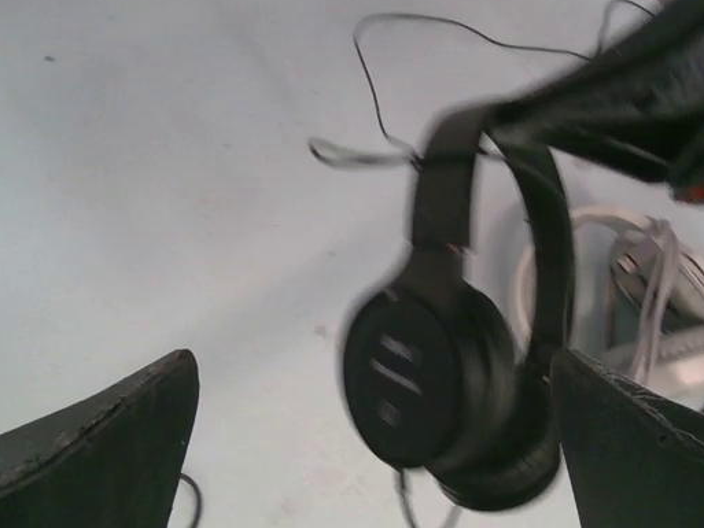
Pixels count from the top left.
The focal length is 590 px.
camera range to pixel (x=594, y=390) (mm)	113
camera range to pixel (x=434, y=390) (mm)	195
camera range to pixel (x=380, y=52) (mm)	612
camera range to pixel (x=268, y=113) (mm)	560
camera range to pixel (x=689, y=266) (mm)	491
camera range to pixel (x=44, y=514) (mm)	79
